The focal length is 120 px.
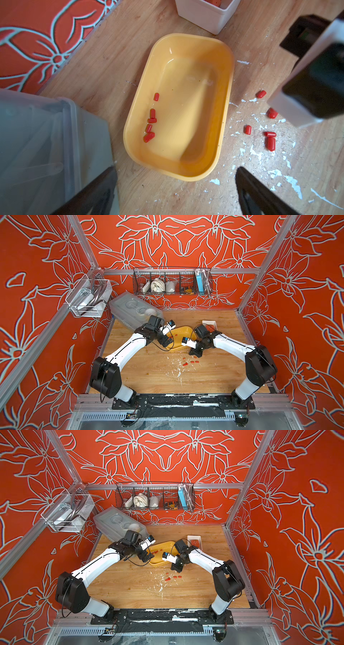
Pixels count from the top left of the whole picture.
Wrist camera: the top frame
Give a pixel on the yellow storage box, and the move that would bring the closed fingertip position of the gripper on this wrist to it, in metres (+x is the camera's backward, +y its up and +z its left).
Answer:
(185, 104), offset (-0.181, 0.051, -0.029)

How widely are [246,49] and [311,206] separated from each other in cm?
30.9

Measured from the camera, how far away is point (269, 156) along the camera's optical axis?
9.16 inches

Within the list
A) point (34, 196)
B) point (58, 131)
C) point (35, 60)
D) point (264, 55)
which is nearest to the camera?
point (34, 196)

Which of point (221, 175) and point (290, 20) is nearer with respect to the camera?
point (221, 175)

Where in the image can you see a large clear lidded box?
(37,139)

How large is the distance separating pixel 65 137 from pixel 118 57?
24.0 cm

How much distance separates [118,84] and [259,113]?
1.107 ft

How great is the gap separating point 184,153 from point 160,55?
21.4cm

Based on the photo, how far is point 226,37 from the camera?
31.2 cm

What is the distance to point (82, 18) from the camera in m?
0.353

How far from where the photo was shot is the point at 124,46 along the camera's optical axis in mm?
344

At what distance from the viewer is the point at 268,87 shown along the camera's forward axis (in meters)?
0.267

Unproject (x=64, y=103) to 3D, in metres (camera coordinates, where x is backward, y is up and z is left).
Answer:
(-0.177, 0.001, 0.161)

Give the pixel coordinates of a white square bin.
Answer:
[204,18]

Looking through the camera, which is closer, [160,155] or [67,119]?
[67,119]

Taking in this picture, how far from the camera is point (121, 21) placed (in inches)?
14.59

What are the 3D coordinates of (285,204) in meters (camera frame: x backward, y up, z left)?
(-0.061, -0.048, -0.057)

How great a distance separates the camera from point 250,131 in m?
0.242

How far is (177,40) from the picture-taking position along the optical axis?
10.51 inches
